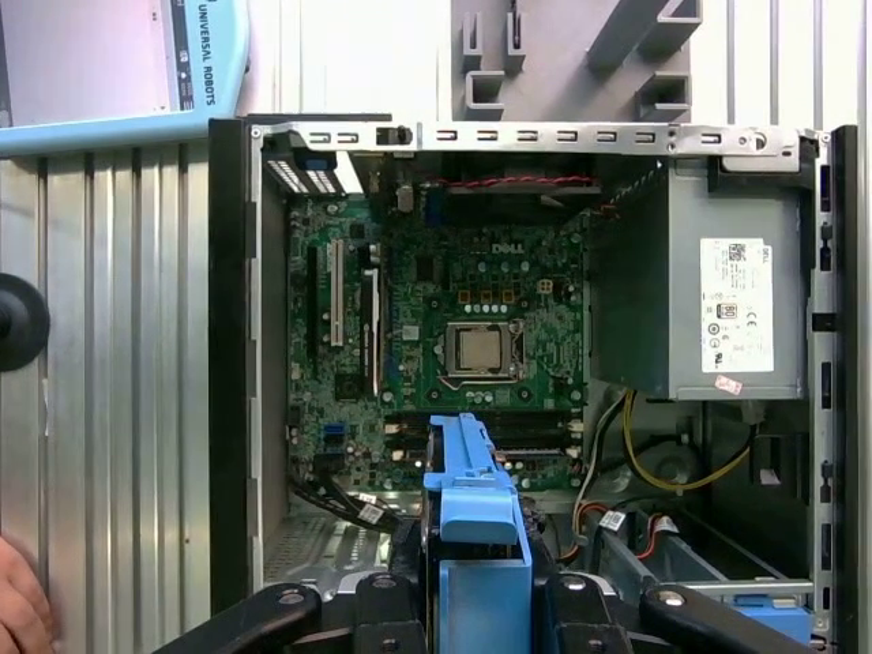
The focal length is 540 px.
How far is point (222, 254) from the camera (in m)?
0.288
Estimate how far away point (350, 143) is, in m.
0.290
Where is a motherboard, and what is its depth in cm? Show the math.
Location: (425, 314)
Endpoints: (289, 340), (583, 340)
Apparent size = 583 - 289 = 294 px
Physical size: about 24.4 cm
Distance = focal length * physical size / apparent size = 540 * 24.4 / 294 = 44.8 cm
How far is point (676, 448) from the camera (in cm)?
45.9
